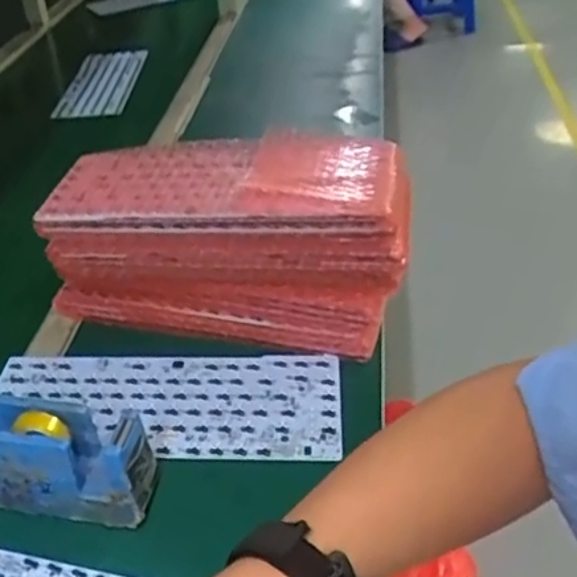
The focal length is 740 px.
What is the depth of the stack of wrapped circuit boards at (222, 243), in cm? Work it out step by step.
Edge pixels: (33, 215), (406, 269)
True span ≈ 35.9 cm
Span in the image = √((406 − 33)² + (269 − 215)²) = 377 px
Depth = focal length × true span / span in the image = 740 × 35.9 / 377 = 70.5 cm
